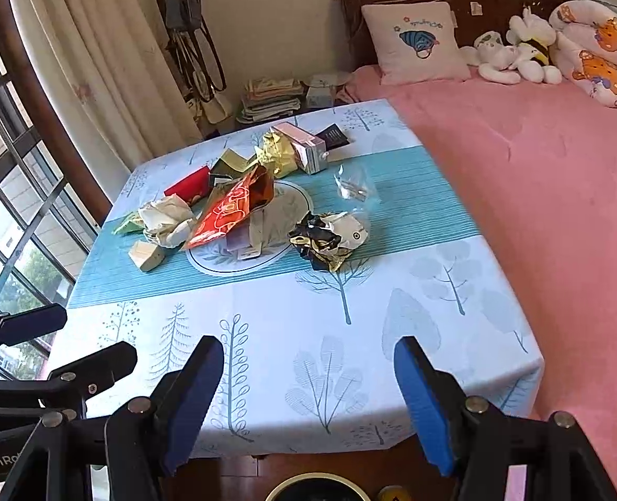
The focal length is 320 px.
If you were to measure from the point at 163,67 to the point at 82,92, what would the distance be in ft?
1.10

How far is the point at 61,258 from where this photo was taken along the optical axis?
0.80m

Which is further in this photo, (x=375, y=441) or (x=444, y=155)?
(x=444, y=155)

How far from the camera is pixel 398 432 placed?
12.47 inches

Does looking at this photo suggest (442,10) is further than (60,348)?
Yes

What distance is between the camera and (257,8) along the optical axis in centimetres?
118.2

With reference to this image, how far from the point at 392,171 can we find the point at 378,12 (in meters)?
1.03

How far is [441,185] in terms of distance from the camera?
18.05 inches

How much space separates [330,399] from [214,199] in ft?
1.16

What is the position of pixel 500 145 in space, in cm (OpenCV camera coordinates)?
(51.7, -28.5, 72.8)

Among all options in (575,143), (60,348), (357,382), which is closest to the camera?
(357,382)

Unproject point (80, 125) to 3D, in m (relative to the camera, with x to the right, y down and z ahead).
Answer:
(-0.625, -0.343, 0.673)

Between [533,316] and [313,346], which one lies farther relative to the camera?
[533,316]

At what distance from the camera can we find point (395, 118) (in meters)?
0.63

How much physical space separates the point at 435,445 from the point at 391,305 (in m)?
0.28

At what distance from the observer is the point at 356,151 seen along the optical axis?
56.6 cm

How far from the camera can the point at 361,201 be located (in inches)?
18.36

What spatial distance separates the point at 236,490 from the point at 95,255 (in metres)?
0.76

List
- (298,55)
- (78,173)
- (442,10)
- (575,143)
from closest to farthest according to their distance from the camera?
1. (575,143)
2. (78,173)
3. (442,10)
4. (298,55)

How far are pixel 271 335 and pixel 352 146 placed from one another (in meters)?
0.39

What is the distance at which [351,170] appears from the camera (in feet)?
1.73

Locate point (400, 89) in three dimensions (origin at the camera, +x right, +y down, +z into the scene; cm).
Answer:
(34.0, -60.0, 106.4)

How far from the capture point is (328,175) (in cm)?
53.2
